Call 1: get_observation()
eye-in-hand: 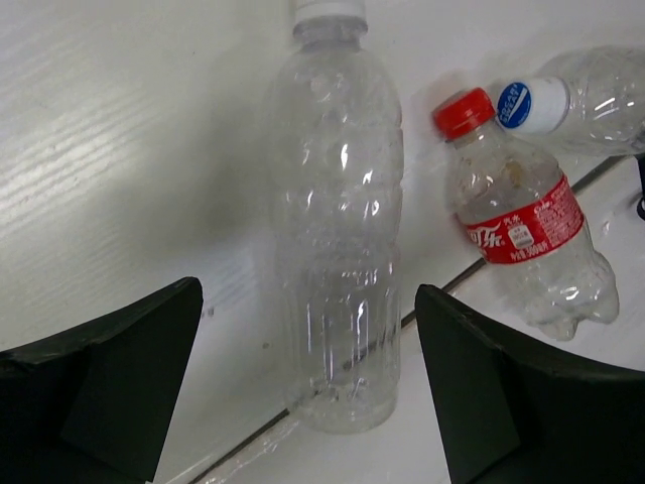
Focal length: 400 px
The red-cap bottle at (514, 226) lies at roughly 8.5 in from the camera.
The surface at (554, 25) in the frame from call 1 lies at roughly 9.9 in from the camera.
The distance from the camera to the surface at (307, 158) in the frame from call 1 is 7.5 in.
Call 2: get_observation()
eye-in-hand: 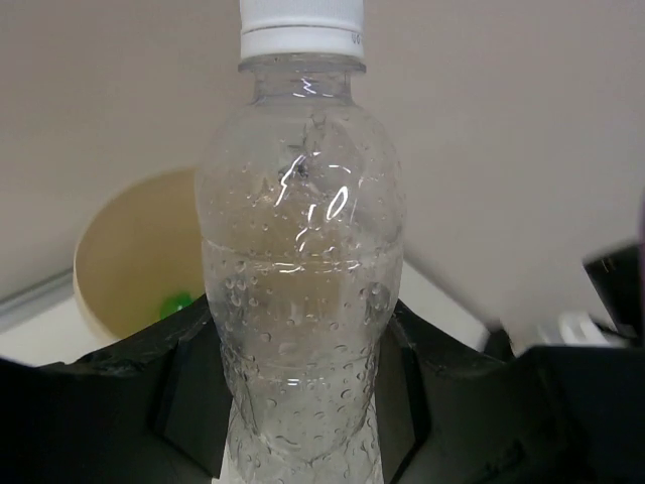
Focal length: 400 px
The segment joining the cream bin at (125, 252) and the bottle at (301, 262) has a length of 14.2 in.
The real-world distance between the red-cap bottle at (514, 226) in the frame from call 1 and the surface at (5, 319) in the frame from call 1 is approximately 10.1 in.
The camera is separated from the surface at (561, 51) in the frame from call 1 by 10.1 in.
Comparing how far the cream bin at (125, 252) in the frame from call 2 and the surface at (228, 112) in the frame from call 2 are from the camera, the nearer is the cream bin at (125, 252) in the frame from call 2.
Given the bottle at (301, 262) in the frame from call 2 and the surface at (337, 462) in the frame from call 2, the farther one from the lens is the surface at (337, 462) in the frame from call 2.
